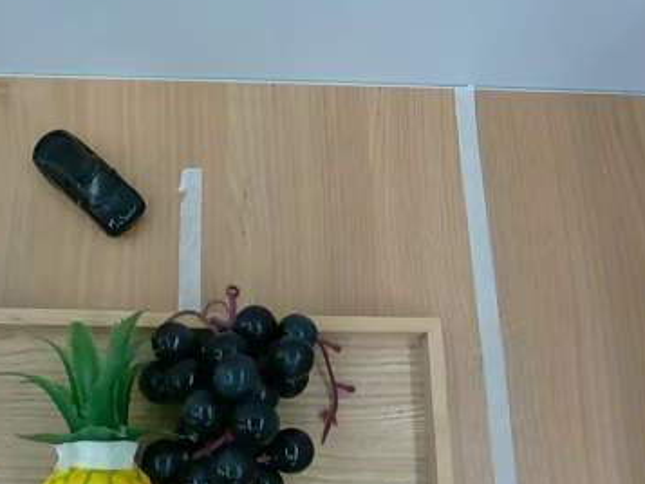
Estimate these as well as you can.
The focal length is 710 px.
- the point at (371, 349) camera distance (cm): 37
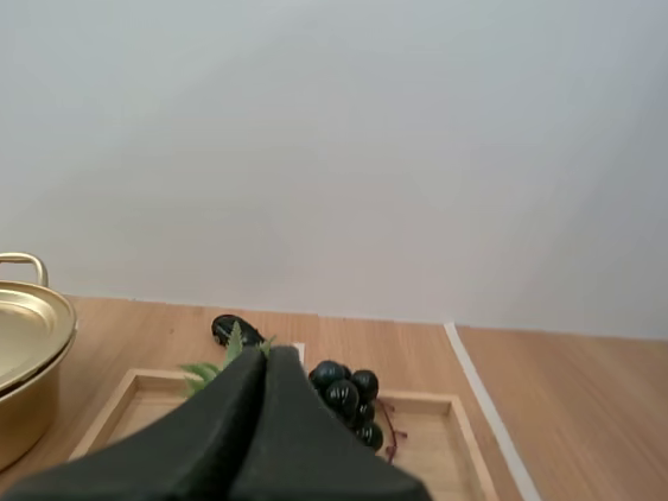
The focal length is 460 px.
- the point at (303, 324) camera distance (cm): 51
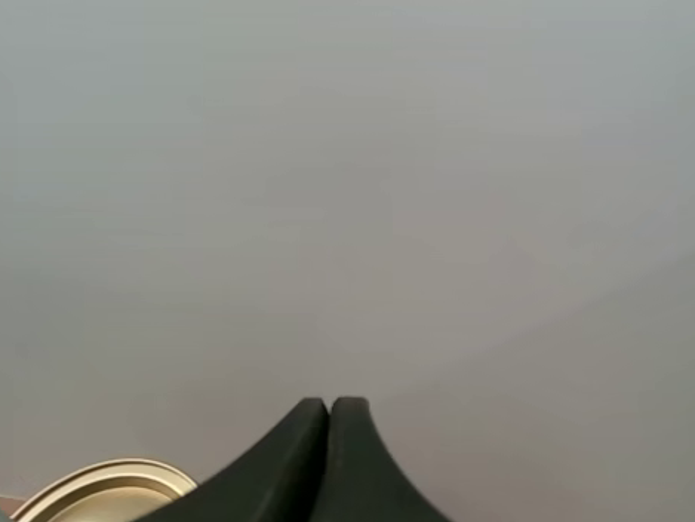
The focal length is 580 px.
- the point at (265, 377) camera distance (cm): 51
